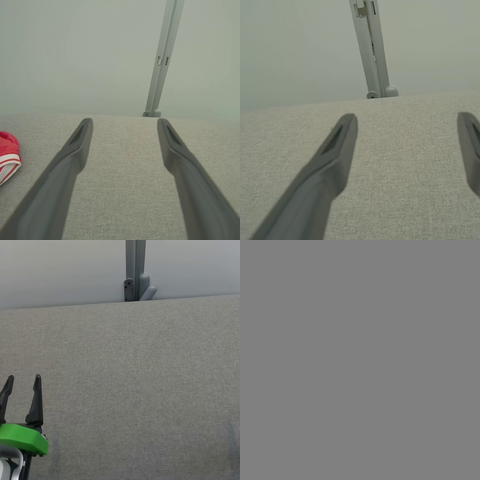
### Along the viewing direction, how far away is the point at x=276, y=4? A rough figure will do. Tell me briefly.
Its depth is about 0.71 metres.

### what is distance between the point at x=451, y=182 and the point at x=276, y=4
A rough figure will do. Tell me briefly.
roughly 0.67 metres

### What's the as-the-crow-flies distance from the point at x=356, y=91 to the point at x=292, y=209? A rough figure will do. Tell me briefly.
0.75 metres or so.

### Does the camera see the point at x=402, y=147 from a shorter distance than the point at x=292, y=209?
no

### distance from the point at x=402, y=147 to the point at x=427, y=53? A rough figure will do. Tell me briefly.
Estimated: 0.46 metres.

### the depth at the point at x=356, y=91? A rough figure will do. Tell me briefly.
I'd say 0.81 metres.

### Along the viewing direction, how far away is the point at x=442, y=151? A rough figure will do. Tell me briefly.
Its depth is about 0.31 metres.

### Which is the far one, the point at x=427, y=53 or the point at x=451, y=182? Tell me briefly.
I think the point at x=427, y=53.

